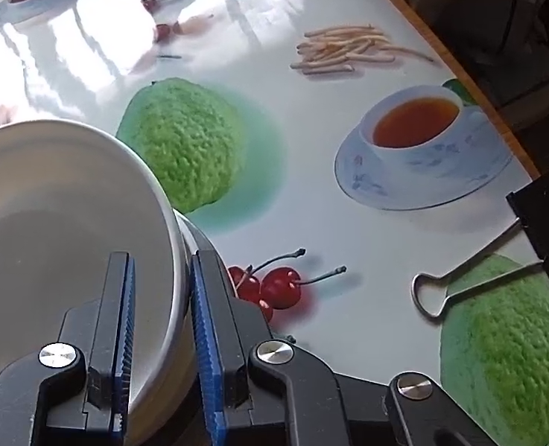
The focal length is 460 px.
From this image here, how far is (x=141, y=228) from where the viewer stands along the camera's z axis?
0.451 feet

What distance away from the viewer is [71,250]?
0.145 meters

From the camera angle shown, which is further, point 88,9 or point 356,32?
point 88,9

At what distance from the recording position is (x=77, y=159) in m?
0.138

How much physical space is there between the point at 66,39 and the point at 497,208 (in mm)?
301

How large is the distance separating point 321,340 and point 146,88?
0.175 m

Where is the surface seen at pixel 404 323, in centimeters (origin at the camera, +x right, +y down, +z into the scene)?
(5.6, 4.3, 18.6)

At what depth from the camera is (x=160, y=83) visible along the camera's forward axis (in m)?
0.257

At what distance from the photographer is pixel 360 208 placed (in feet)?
0.692

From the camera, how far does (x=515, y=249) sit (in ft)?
0.634

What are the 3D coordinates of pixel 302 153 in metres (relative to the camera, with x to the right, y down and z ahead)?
(0.014, -0.034, 0.227)

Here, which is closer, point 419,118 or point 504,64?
point 419,118

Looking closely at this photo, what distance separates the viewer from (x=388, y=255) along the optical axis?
0.656 ft

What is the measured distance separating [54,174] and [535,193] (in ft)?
0.700

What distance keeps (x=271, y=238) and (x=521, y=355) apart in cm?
12.8

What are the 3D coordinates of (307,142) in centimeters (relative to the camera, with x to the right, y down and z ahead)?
(1.7, -4.0, 22.9)

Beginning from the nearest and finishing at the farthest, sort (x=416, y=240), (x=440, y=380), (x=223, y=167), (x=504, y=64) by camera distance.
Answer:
(x=440, y=380) < (x=416, y=240) < (x=223, y=167) < (x=504, y=64)

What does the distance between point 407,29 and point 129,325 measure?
24.1 cm

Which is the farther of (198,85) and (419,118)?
(198,85)

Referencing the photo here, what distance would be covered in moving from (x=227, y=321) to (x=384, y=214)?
0.132 metres

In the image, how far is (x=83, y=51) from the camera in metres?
0.279

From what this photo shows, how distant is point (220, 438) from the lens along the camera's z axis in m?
0.072

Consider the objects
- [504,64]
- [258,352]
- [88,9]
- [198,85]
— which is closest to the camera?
[258,352]
